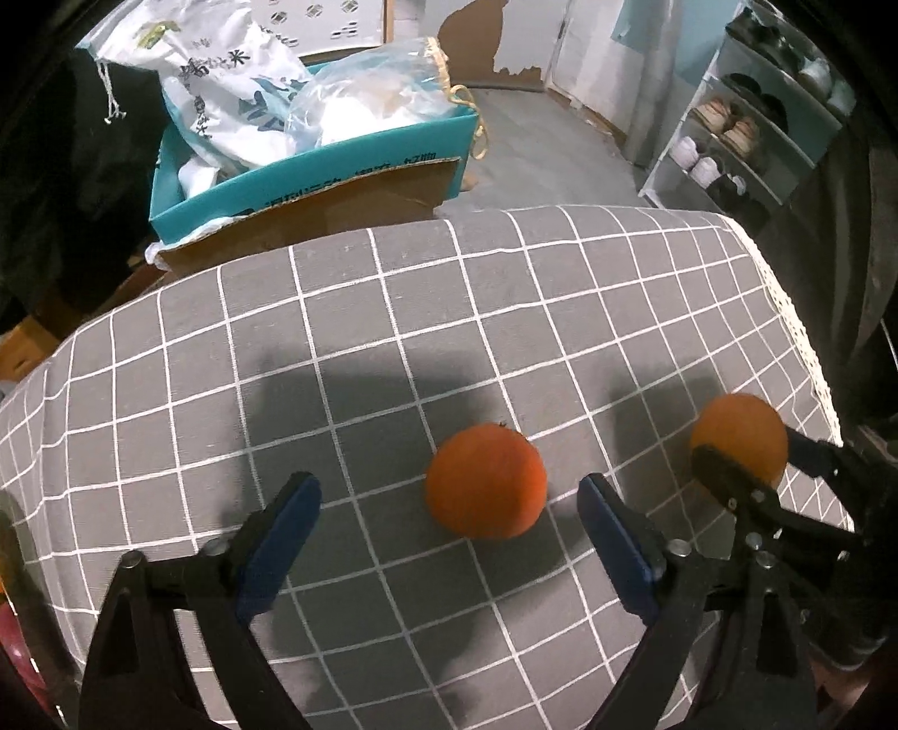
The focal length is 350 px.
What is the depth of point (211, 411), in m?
0.14
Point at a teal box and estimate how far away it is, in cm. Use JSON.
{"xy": [303, 173], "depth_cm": 25.7}
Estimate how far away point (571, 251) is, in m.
0.19
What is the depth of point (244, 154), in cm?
25.1
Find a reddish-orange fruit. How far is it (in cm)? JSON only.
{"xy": [484, 485], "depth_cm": 11.0}
